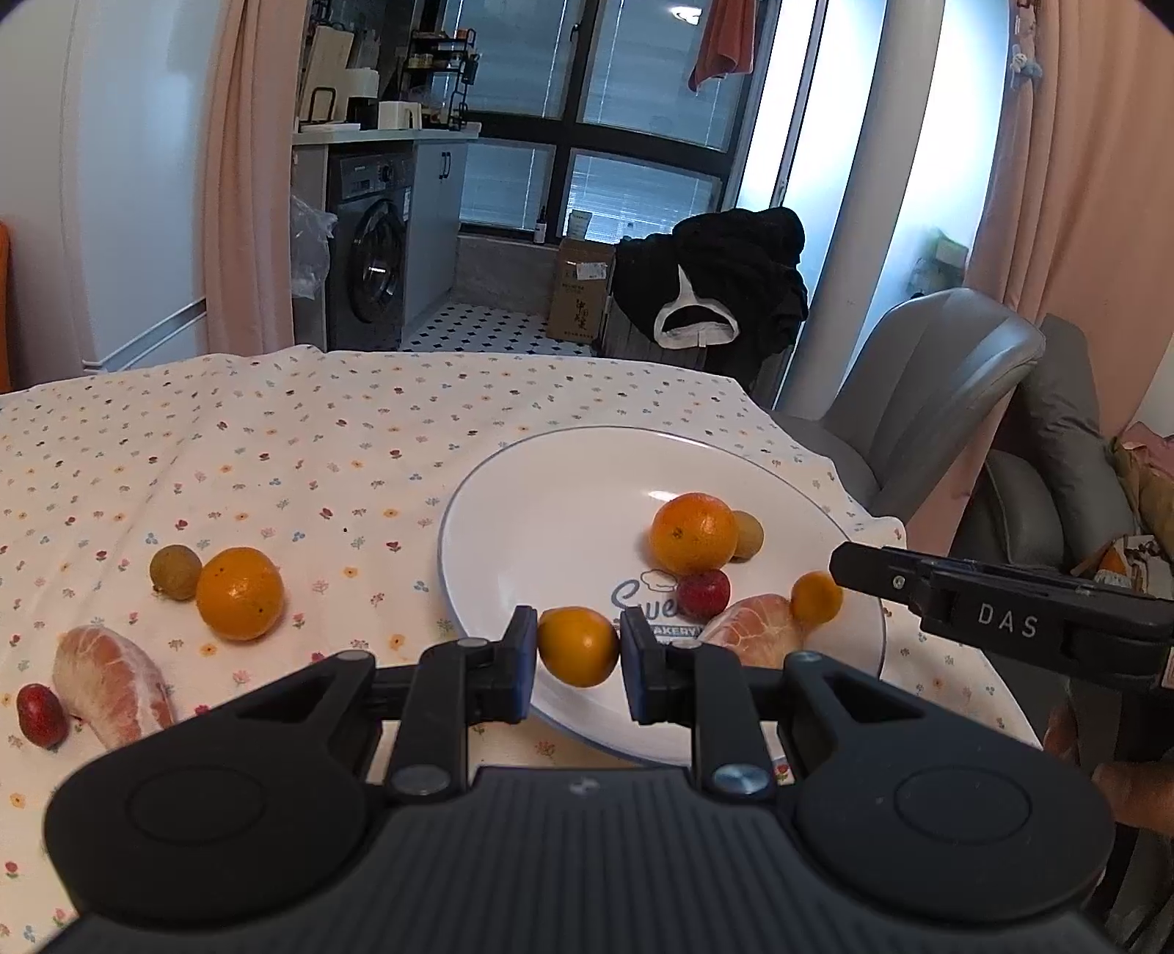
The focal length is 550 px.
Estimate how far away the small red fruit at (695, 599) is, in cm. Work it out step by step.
Physical span ≈ 2.6 cm
Edges: (676, 603), (730, 593)
Apparent span = √((730 - 676)² + (603 - 593)²) = 55 px
Distance = focal length · physical span / apparent span = 550 · 2.6 / 55 = 26.0 cm
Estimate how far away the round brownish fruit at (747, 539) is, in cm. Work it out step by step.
Physical span ≈ 2.6 cm
Edges: (747, 561), (748, 513)
Apparent span = √((748 - 747)² + (561 - 513)²) = 48 px
Distance = focal length · physical span / apparent span = 550 · 2.6 / 48 = 29.8 cm
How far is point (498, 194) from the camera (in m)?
2.451
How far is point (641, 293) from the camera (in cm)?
109.8
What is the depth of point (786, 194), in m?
1.561
